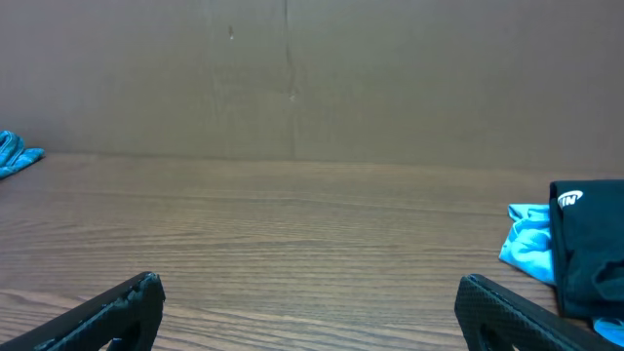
Q1. Is pixel <521, 106> at a shallower depth than pixel <339, 328>?
1. Yes
2. No
A1. 2

Q2. What's the distance to pixel <226, 309> from the camera position?
1. 18.6 cm
2. 10.9 cm
3. 31.7 cm
A2. 3

Q3. Between pixel <104, 209> and pixel <460, 318>, which is nearer the lens?
1. pixel <104, 209>
2. pixel <460, 318>
A3. 2

Q4. Could you tell me how far apart pixel <339, 328> and pixel <226, 309> really are?
1. 1.2 cm
2. 2.5 cm
3. 5.3 cm
4. 11.4 cm
A4. 4

